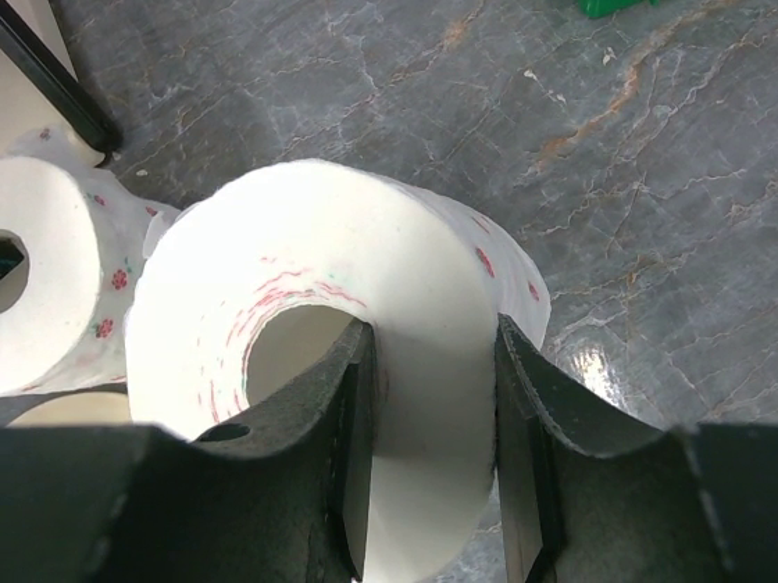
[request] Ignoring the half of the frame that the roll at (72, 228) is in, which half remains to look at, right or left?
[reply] right
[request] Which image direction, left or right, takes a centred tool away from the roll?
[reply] right
